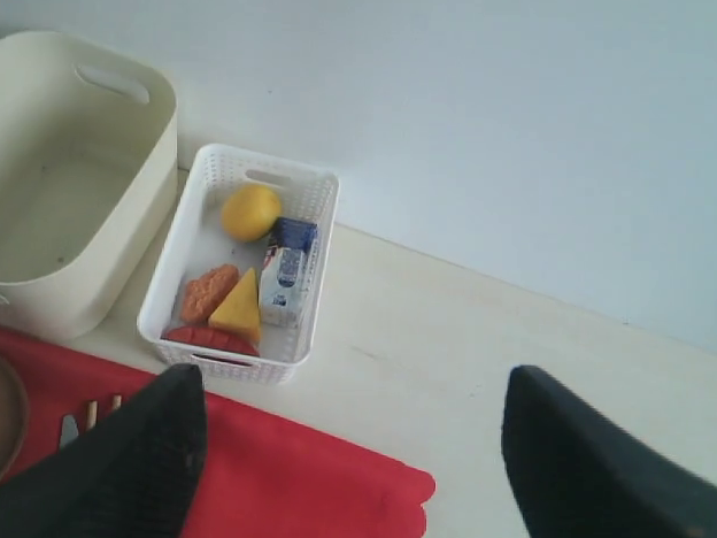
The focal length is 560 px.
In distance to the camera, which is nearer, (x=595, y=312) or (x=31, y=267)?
(x=31, y=267)

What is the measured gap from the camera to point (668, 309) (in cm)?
61.9

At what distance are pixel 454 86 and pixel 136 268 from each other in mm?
363

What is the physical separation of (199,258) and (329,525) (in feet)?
0.949

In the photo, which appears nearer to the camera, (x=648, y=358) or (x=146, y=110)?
(x=146, y=110)

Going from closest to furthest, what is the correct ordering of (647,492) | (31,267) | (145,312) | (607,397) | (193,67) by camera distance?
(647,492)
(145,312)
(193,67)
(31,267)
(607,397)

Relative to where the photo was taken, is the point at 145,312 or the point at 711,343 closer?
the point at 145,312

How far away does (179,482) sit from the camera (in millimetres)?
105

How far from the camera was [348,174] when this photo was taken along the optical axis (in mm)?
580

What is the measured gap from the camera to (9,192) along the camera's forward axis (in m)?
0.583

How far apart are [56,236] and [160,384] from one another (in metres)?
0.551

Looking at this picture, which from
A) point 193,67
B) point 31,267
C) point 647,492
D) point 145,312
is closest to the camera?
point 647,492

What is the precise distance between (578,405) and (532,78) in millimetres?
369

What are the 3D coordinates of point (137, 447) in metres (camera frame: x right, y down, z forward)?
(-0.033, 0.027, 0.086)

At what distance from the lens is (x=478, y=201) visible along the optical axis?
557 millimetres

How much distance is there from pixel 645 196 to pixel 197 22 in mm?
405

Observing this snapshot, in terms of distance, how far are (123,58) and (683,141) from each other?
0.485 m

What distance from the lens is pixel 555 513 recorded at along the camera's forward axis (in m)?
0.097

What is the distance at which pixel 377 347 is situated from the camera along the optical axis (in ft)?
1.952

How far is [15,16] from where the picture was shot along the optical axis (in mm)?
526

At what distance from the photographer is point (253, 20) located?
0.447m

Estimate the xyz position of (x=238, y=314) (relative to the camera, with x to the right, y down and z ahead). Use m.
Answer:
(-0.115, 0.044, 0.545)

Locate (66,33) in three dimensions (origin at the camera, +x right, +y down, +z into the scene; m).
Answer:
(-0.274, -0.220, 0.525)
